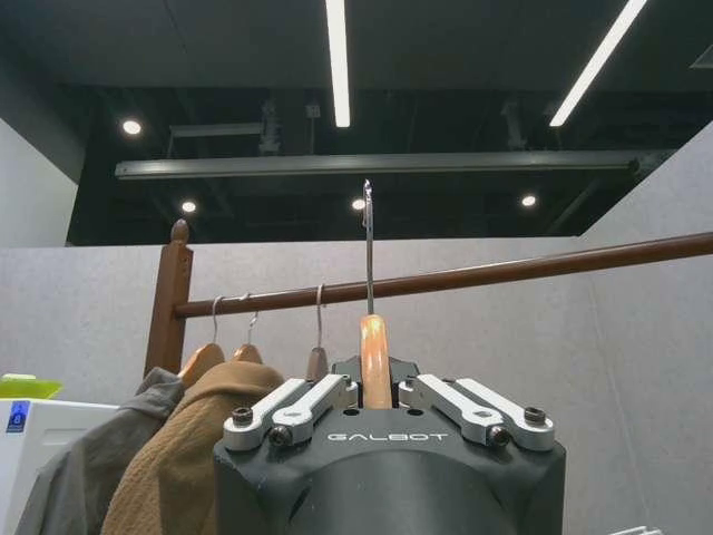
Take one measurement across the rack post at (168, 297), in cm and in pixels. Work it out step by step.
True span ≈ 4.7 cm
Edge pixels: (155, 296), (187, 300)
Span in the image = √((187 − 155)² + (300 − 296)²) = 32 px
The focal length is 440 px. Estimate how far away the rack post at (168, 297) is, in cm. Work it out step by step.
Depth = focal length × true span ÷ span in the image = 440 × 4.7 ÷ 32 = 64.6 cm
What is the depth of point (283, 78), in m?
3.433
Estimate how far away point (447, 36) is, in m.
3.032
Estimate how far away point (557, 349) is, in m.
2.141
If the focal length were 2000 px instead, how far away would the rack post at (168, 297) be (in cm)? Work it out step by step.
Depth = focal length × true span ÷ span in the image = 2000 × 4.7 ÷ 32 = 293.8 cm
